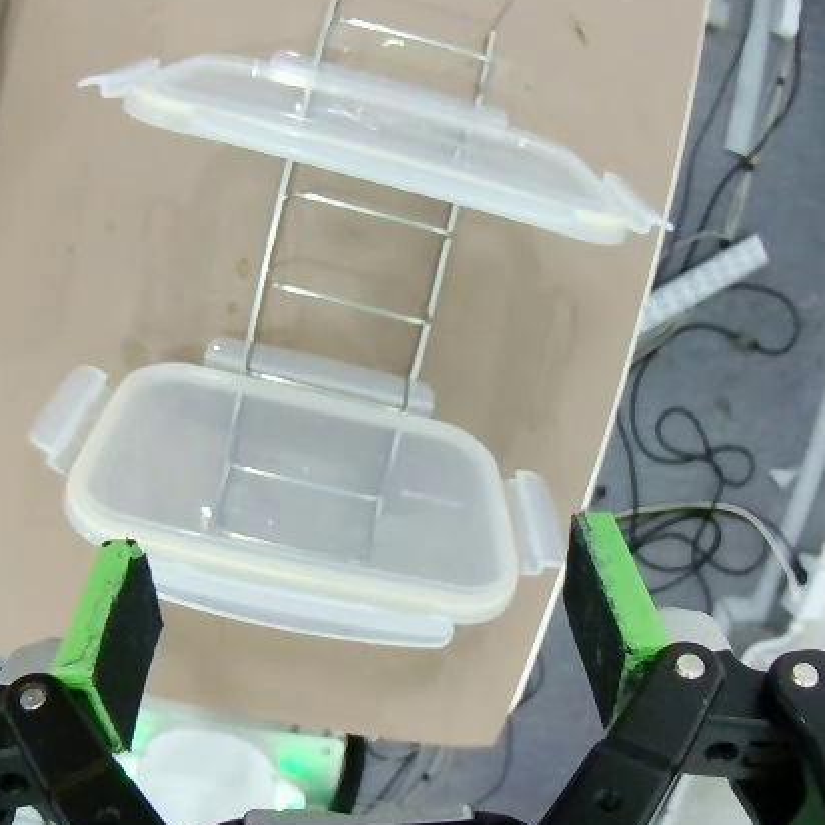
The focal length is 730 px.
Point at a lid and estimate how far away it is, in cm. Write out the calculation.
Location: (237, 475)
Edges: (86, 438), (513, 545)
Apparent size = sqrt((513 - 86)^2 + (545 - 438)^2) = 440 px
Real size ≈ 18.7 cm
Depth = focal length * real size / apparent size = 730 * 18.7 / 440 = 31.0 cm
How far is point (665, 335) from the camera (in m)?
1.347
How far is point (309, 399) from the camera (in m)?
0.378
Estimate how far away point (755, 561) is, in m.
1.457
